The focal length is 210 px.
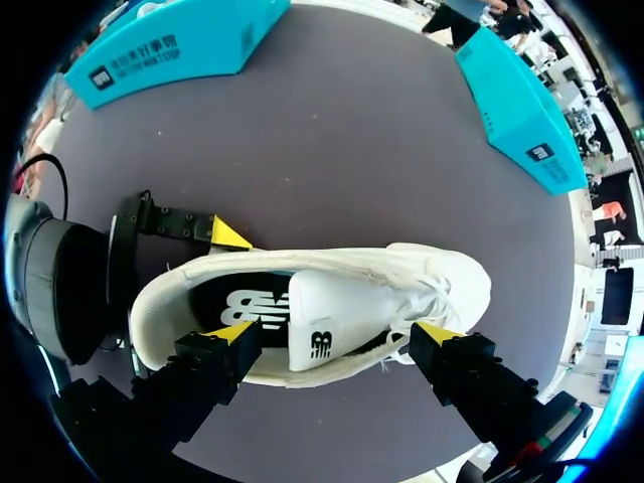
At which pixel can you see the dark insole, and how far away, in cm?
(247, 303), 13.8 cm

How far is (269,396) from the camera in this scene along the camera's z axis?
0.171 meters

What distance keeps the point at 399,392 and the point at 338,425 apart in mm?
83

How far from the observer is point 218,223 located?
5.40 inches

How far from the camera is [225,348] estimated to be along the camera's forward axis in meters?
0.073

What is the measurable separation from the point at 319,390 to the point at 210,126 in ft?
1.010

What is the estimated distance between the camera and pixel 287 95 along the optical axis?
0.198 metres

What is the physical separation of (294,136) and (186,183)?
12.2 cm

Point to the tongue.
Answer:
(332, 307)

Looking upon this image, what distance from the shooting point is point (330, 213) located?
0.652ft

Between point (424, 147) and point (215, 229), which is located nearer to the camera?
point (215, 229)

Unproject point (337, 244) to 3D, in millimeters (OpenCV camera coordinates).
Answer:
(1, -3, 198)

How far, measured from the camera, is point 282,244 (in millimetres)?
187

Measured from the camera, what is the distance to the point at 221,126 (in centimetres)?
17.9

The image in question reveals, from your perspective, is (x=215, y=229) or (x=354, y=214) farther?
(x=354, y=214)

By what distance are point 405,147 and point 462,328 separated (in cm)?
20.8

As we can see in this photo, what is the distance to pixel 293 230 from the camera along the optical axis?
190 millimetres

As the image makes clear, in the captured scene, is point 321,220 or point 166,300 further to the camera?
point 321,220

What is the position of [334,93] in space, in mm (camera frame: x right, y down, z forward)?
(-2, -190, 211)
